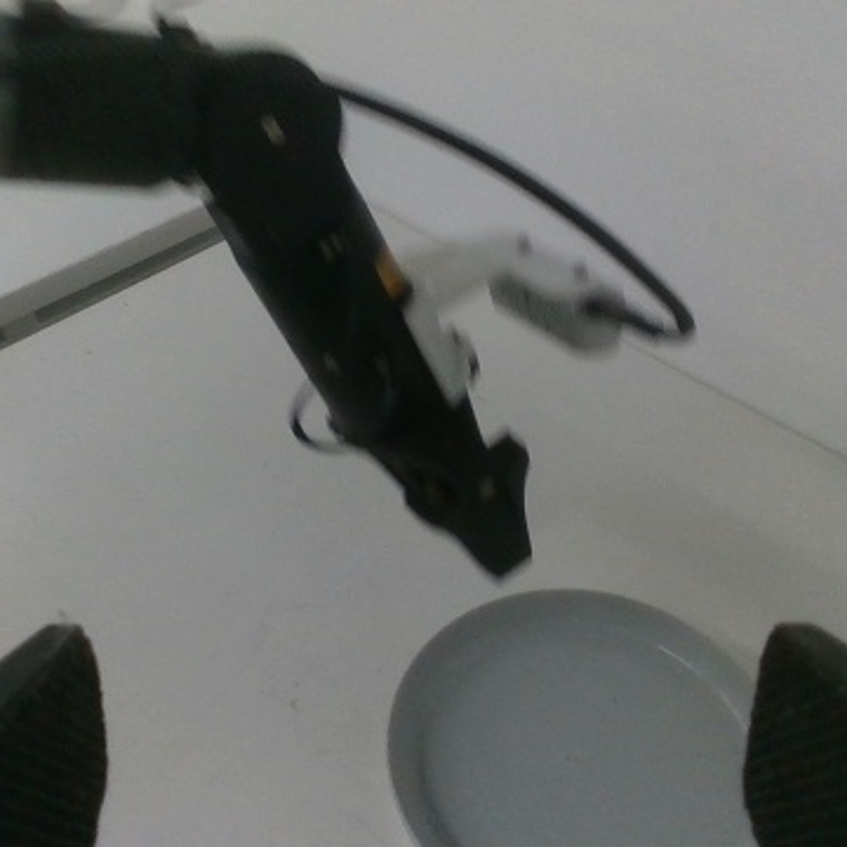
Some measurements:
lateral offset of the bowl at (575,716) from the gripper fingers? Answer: Right 9.2 centimetres
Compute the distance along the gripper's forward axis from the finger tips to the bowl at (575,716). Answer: 34.7 centimetres
